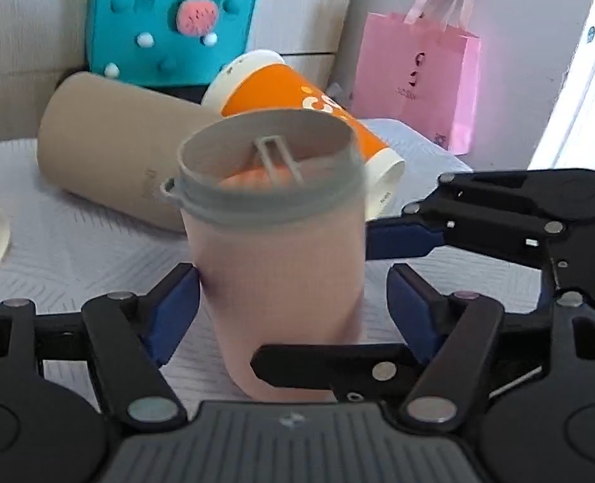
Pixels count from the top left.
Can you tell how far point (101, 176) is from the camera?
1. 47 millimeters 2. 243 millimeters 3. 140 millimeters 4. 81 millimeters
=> 2.
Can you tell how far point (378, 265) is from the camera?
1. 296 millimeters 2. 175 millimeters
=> 1.
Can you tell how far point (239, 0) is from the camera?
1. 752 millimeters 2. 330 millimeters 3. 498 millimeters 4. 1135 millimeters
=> 1.
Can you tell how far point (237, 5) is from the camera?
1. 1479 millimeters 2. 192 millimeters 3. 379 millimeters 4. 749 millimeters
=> 4.
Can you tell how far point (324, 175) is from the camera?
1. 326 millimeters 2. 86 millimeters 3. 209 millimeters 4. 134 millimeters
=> 4.
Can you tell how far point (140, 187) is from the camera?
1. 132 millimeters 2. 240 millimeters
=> 2.
